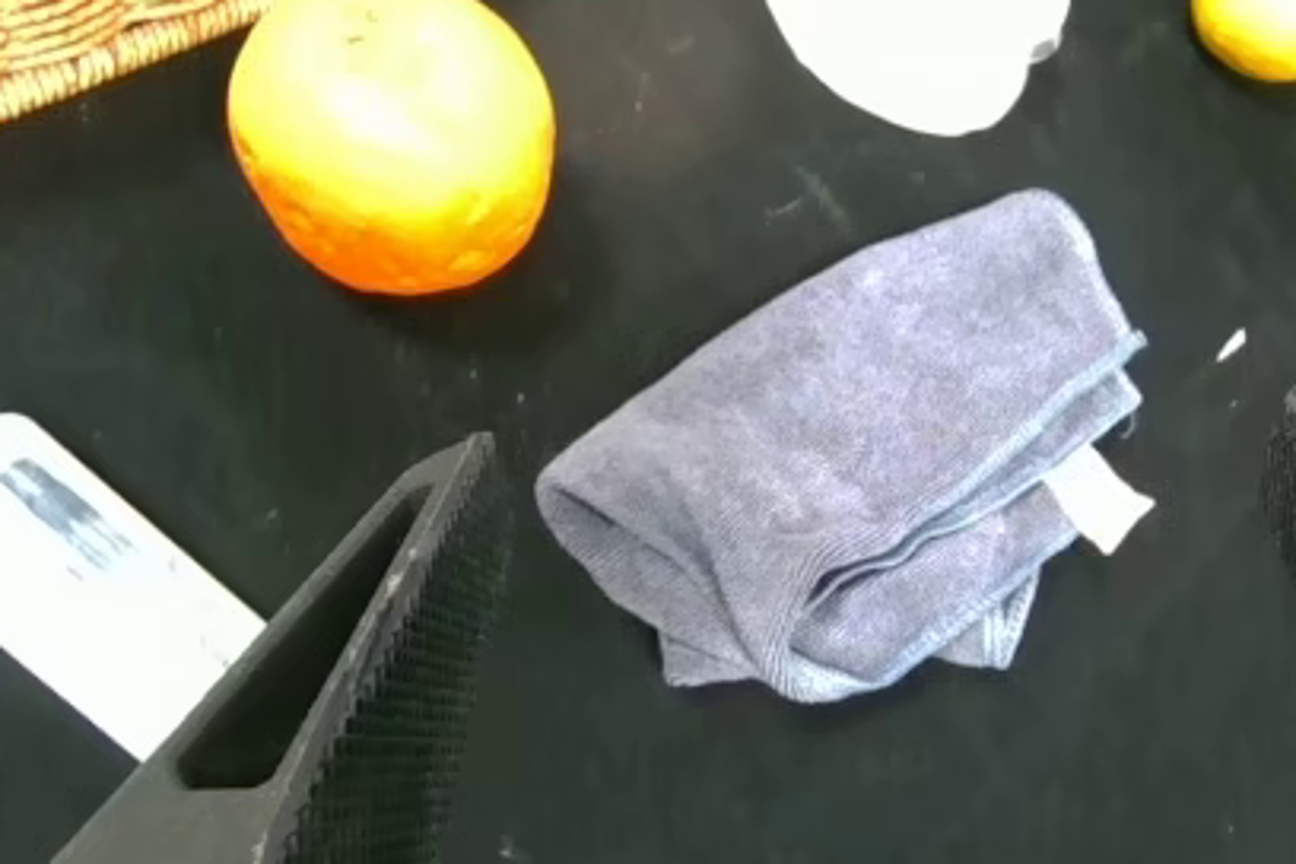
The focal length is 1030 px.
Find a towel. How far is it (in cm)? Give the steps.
Position in the image: (856, 465)
Edges: (768, 305), (1006, 662)
Apparent span = √((1006 - 768)² + (662 - 305)²) = 429 px
Real span ≈ 11.9 cm
Distance = focal length · real span / apparent span = 1030 · 11.9 / 429 = 28.6 cm
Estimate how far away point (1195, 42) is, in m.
0.426
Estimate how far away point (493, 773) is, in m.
0.240
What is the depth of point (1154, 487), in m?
0.343
